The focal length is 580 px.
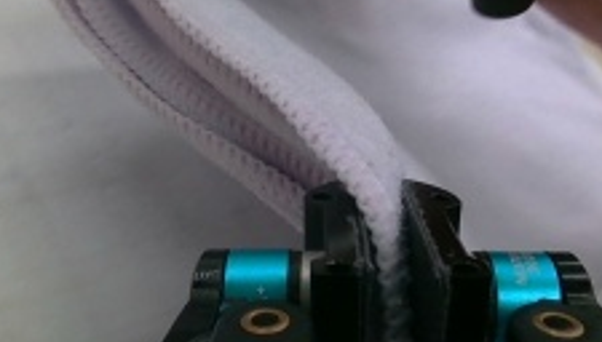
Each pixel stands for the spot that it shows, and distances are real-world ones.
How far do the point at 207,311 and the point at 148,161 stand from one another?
12.1cm

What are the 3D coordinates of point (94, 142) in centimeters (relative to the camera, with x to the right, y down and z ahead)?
(-6.6, -0.9, 18.9)

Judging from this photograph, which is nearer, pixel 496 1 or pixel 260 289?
pixel 260 289

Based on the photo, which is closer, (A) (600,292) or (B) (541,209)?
(A) (600,292)

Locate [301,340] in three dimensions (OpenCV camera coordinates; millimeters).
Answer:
(0, 19, 65)

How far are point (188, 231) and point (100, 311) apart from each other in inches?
1.55

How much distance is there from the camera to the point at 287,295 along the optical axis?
0.08 meters

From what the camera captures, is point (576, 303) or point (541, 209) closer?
point (576, 303)

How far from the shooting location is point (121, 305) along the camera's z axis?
154mm

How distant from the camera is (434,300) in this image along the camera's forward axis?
79 mm

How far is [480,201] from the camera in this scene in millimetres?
263

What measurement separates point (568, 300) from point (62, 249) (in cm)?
12.9

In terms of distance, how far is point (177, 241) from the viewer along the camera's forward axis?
17.6 centimetres

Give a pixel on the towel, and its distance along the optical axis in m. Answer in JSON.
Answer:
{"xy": [501, 110], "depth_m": 0.329}

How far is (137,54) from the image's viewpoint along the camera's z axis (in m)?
0.13

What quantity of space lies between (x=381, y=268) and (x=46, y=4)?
0.19m

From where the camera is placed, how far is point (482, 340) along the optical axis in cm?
7.6

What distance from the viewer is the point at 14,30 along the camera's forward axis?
20.8 cm
